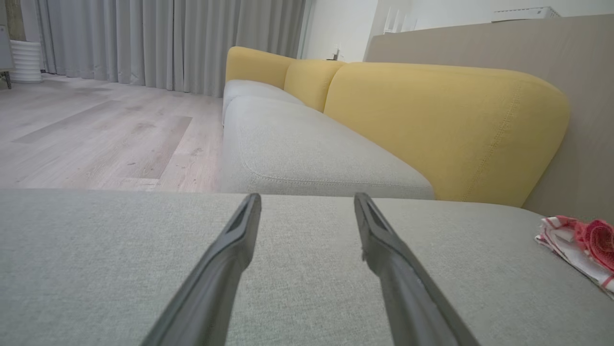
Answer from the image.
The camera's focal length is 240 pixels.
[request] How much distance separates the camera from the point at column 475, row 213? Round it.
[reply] approximately 42 cm
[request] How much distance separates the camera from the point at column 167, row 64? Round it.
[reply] approximately 283 cm
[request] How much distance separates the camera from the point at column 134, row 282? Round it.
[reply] approximately 16 cm
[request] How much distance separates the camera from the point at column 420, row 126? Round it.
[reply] approximately 78 cm
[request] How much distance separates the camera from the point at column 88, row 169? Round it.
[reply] approximately 95 cm
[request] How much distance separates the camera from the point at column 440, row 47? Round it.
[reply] approximately 108 cm
